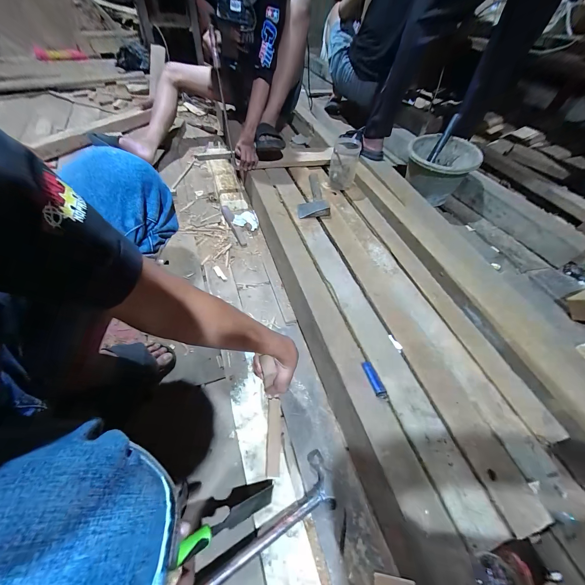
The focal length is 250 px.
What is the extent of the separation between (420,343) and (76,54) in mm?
2822

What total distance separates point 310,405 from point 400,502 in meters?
0.24

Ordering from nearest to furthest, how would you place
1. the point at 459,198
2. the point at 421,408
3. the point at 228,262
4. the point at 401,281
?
1. the point at 421,408
2. the point at 401,281
3. the point at 228,262
4. the point at 459,198

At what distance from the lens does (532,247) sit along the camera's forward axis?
0.95 m

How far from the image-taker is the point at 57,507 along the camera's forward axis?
0.414 ft

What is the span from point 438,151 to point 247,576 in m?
1.49

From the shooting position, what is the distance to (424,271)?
2.361ft

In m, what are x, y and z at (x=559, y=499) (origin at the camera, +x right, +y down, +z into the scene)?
(0.530, 0.410, 0.496)

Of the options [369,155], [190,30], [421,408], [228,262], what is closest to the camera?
[421,408]

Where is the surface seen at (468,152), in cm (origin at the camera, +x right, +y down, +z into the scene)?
(71.5, -56.7, 101.5)

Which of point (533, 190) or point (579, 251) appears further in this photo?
point (533, 190)

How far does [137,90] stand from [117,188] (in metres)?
1.99

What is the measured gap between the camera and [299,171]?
39.79 inches

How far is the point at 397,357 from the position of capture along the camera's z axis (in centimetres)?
55.4

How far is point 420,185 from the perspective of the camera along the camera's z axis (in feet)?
3.45

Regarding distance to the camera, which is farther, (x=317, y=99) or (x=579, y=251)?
(x=317, y=99)

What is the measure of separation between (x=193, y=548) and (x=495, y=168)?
1.73 meters

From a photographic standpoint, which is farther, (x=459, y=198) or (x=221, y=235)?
(x=459, y=198)

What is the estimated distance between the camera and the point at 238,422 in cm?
56.8

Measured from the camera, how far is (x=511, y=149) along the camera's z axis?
4.067ft

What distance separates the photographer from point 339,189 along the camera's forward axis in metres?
0.97

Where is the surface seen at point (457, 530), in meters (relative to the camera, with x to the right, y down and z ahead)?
(0.254, 0.366, 0.384)

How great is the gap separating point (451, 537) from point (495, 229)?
3.596 ft
